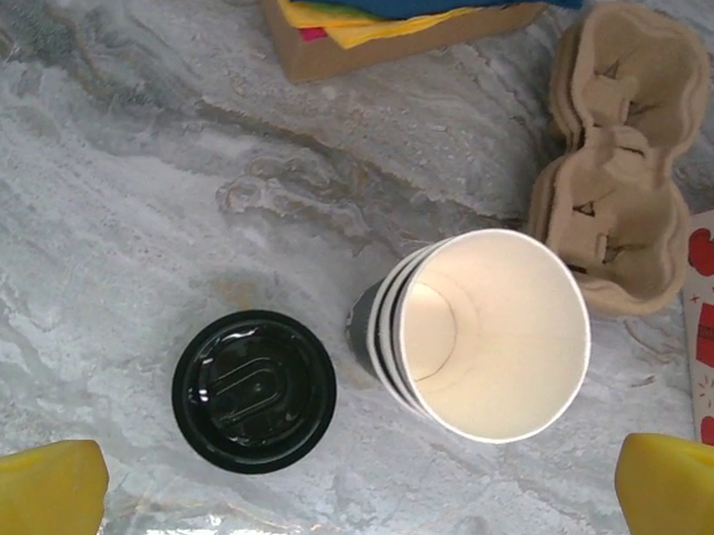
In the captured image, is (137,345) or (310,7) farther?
(137,345)

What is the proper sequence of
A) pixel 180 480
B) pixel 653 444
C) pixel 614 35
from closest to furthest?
pixel 653 444 < pixel 180 480 < pixel 614 35

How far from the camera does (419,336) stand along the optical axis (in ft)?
1.025

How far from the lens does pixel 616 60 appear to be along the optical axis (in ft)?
1.262

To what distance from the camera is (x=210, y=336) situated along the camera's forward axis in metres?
0.281

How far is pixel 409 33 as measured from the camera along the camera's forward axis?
0.325 meters

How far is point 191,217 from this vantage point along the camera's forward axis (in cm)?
32.8

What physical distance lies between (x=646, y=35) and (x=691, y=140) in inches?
3.15

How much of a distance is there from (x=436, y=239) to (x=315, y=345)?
0.125m

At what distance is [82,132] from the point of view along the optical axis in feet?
1.040

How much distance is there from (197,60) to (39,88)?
98 millimetres

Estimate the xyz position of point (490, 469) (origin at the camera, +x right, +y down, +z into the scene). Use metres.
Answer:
(0.094, 0.142, 0.358)

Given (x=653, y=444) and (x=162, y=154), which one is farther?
(x=162, y=154)

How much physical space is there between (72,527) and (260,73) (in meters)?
0.320

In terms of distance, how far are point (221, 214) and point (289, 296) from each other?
0.069 metres

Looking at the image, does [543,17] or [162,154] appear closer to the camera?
[162,154]

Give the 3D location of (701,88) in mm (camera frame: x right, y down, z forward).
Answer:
(243, -127, 362)

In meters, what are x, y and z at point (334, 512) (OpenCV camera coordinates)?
(-0.014, 0.159, 0.328)

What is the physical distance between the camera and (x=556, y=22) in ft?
1.369

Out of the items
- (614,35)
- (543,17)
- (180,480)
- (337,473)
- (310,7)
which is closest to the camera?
(310,7)

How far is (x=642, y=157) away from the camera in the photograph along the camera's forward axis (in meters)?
0.344

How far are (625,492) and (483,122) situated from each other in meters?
0.337

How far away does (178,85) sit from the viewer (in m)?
0.335
